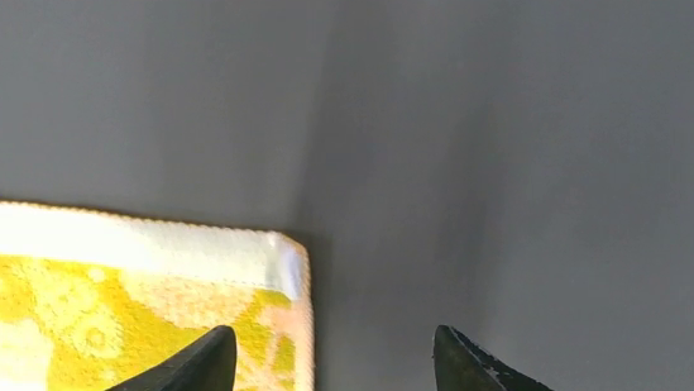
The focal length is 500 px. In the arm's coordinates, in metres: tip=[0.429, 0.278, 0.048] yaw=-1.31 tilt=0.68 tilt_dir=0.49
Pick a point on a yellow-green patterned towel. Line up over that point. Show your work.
Yellow-green patterned towel: pixel (66, 301)
Going straight down, the gripper lands at: (348, 310)
Offset right in the image ~ -0.112 m
Offset up in the image ~ -0.003 m
Image right, in the arm's axes = (cos(yaw), sin(yaw)) = (cos(-1.31), sin(-1.31)) = (0.258, -0.966)
Image up, in the arm's axes = (-sin(yaw), cos(yaw)) = (0.966, 0.258)
Move = offset right * image right + offset up * image up = -0.112 * (0.258, -0.966) + (-0.003) * (0.966, 0.258) = (-0.032, 0.107) m
Target = tip + move = (0.429, 0.278) + (-0.032, 0.107) = (0.397, 0.385) m
Distance to move = sqrt((-0.032)**2 + 0.107**2) = 0.112 m
Lined up already (within 0.02 m)? 0.112 >= 0.02, so no
